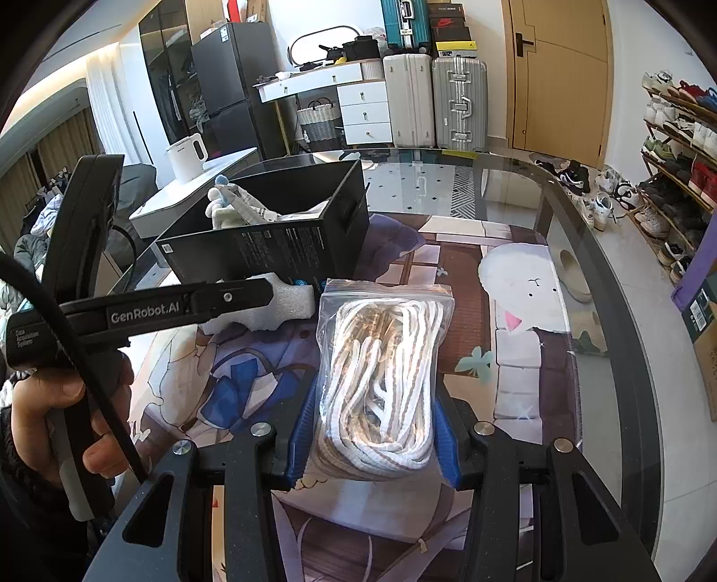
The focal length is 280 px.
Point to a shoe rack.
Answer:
(672, 170)

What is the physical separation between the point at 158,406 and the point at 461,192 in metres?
0.418

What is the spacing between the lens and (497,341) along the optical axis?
0.173 metres

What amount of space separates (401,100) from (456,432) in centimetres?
192.3

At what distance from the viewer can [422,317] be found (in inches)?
5.13

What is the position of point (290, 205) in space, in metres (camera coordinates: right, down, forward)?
(-0.087, -0.112, 0.268)

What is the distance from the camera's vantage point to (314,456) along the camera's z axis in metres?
0.094

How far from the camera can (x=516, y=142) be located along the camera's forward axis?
5.636 ft

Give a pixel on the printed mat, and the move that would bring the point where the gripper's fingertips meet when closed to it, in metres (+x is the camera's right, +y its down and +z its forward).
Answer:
(516,314), offset (0.106, -0.034, 0.057)

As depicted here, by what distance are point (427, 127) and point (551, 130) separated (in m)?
1.109

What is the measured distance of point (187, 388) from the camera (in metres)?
0.172

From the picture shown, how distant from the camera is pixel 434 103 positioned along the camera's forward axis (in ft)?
4.423

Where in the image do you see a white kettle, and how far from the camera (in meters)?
(184,157), 0.929 meters

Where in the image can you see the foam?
(291,309)

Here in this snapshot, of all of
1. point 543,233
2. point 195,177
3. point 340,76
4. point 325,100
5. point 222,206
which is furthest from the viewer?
point 325,100

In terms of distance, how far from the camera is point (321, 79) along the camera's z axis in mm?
1365

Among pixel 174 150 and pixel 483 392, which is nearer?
pixel 483 392

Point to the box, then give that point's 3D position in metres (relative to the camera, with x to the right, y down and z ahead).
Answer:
(269,251), at (-0.071, -0.041, 0.178)

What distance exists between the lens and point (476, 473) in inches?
2.46

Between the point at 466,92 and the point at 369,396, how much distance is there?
6.052 feet

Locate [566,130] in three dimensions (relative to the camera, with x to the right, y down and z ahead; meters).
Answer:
(1.573, -1.456, 1.437)

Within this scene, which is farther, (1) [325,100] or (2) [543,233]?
(1) [325,100]
